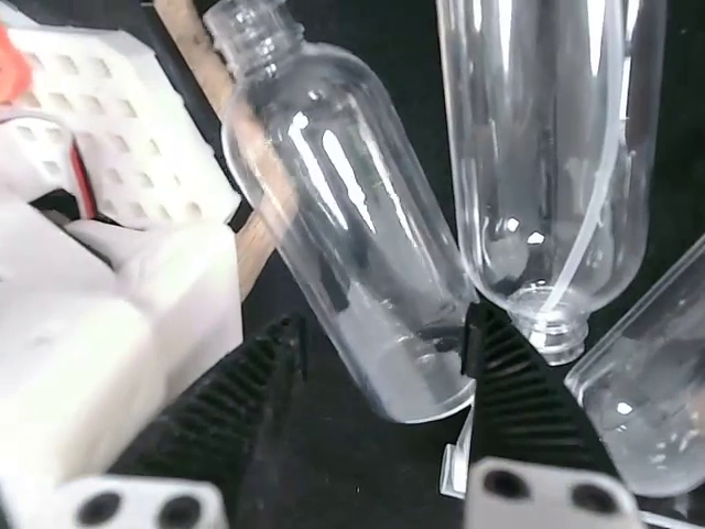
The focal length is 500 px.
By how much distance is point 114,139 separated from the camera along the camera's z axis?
142 millimetres

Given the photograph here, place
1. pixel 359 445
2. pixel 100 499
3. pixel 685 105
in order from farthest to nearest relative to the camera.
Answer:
pixel 359 445
pixel 685 105
pixel 100 499

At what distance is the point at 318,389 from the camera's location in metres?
0.19

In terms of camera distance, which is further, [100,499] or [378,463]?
[378,463]

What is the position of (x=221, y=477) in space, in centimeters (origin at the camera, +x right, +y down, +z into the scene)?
(-2.0, 3.6, 8.3)

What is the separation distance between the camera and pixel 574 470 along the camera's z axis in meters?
0.08

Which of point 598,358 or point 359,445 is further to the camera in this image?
point 359,445

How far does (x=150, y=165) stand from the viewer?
14.4 cm

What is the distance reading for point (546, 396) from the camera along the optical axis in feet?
0.32

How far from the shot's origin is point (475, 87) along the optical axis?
12.6 cm

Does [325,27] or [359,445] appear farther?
[359,445]

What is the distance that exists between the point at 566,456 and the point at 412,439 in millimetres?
113

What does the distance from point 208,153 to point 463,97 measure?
7.3 centimetres

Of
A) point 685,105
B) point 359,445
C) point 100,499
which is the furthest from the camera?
point 359,445

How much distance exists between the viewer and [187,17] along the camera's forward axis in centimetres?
13.2

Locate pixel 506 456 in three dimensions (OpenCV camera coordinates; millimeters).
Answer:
(27, 33, 84)

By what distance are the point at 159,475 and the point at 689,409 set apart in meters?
0.14

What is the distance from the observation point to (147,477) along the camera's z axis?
0.08 meters

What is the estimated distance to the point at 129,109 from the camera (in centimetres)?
13.8

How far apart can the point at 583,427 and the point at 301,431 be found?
0.417 feet

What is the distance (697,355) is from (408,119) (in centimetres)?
9.9

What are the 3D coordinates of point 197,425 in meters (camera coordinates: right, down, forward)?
(-0.027, 0.031, 0.092)

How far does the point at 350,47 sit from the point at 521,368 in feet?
0.30
